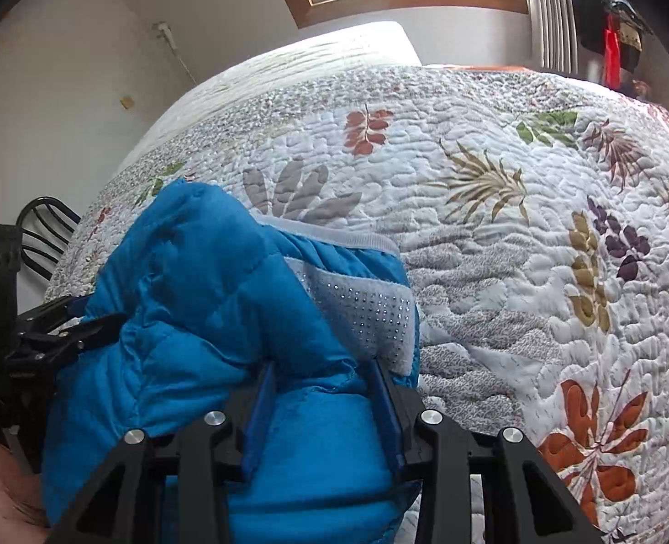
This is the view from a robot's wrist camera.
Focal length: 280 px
Q1. Where in the image can you see the quilt?
A1. <507, 280>

Q2. Which one is more distant from the lens: the surface at <143, 130> or the white sparkly lining strip? Answer in a sentence.
A2. The surface at <143, 130> is more distant.

